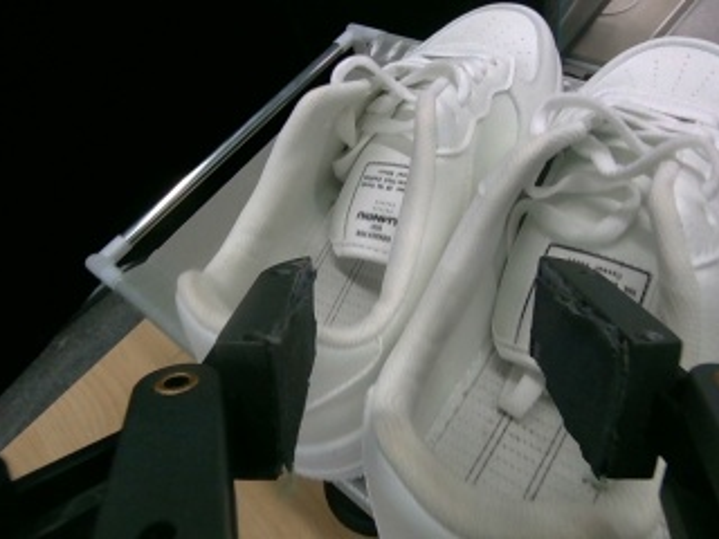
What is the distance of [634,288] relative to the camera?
0.16 meters

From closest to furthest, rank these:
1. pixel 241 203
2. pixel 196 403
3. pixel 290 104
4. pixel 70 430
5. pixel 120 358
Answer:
pixel 196 403 → pixel 241 203 → pixel 290 104 → pixel 70 430 → pixel 120 358

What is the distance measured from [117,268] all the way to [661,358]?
30.7 centimetres

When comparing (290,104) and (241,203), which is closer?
(241,203)

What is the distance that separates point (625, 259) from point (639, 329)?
10.2 centimetres

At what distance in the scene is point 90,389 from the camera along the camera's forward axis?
19.94 inches

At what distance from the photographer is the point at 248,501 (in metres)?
0.40

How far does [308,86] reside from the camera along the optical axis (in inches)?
14.84

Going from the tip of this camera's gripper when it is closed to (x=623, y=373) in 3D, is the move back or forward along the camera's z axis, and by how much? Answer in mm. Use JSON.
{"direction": "back", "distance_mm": 42}

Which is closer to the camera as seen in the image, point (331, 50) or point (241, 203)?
point (241, 203)

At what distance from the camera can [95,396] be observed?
500 millimetres

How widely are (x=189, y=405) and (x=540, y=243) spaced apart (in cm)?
14.4

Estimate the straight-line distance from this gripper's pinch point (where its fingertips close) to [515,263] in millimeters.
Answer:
80

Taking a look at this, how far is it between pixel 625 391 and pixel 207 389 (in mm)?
60

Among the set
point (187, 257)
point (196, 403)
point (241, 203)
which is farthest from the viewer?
point (241, 203)

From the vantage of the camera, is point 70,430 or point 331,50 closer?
point 331,50

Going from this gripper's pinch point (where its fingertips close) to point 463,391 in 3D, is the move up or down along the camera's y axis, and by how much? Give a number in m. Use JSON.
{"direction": "down", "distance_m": 0.038}

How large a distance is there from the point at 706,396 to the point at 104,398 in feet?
1.77

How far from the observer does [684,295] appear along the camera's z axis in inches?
5.49

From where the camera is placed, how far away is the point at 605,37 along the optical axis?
1327 mm

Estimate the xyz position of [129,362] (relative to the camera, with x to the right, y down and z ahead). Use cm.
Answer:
(-23.6, 9.6, 51.3)

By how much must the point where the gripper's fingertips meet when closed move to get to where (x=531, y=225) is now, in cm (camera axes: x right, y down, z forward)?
(4.9, -2.3, 6.6)

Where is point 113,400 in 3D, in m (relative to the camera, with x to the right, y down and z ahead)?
(-0.241, 0.129, 0.492)

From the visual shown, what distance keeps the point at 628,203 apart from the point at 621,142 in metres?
0.02

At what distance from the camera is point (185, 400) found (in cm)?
6.7

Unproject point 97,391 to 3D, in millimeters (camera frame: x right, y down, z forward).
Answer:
(-262, 123, 503)

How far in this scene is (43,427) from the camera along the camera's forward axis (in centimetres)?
49.6
